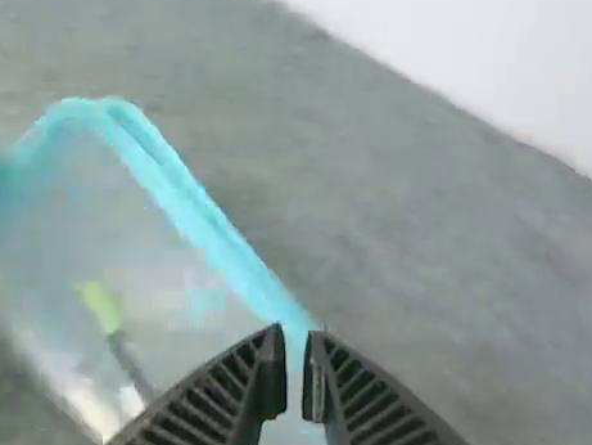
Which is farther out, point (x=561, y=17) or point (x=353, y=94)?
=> point (x=353, y=94)
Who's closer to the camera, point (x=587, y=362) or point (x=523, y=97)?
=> point (x=587, y=362)
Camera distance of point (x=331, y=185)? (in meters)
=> 0.428
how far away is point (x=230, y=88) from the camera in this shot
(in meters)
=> 0.454
